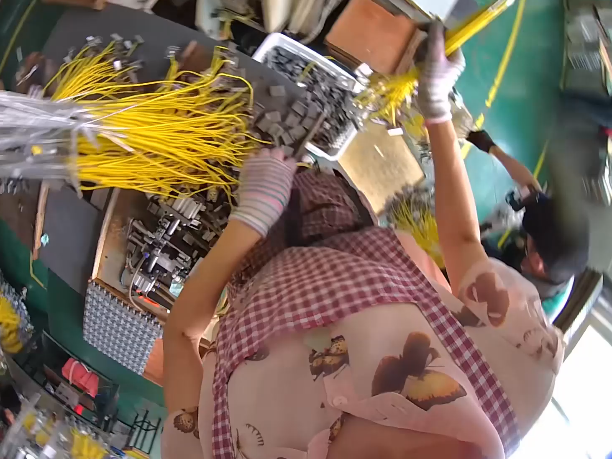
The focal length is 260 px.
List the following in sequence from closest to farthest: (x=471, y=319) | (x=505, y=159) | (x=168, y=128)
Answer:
(x=471, y=319), (x=168, y=128), (x=505, y=159)

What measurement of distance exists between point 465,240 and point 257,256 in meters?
0.337

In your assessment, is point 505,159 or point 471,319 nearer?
point 471,319

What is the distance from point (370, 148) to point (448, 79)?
1143 mm

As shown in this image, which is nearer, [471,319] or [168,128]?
[471,319]

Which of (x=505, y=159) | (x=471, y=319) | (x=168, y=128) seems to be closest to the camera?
(x=471, y=319)

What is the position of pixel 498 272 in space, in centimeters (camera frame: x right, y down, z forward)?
(19.1, 4.3, 19.9)

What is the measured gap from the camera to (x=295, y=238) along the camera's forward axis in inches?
16.79

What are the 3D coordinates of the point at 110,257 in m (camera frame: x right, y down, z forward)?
(-0.626, 0.096, 0.651)

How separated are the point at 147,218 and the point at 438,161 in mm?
697

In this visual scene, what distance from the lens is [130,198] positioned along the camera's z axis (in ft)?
2.062

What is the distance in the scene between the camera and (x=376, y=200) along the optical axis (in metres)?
1.538

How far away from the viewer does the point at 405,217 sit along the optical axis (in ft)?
3.832

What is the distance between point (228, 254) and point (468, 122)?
1802 millimetres

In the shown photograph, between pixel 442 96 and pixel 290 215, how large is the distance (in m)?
0.307

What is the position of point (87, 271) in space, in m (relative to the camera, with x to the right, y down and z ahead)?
(-0.804, 0.166, 0.689)

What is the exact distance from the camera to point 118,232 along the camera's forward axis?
0.628 meters

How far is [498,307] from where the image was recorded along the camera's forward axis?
0.183 m

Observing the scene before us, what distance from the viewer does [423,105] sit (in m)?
0.309

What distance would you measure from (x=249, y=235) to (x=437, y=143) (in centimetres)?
30.4

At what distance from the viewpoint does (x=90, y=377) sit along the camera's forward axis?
179.1 cm

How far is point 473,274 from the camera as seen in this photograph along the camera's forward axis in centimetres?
22.2
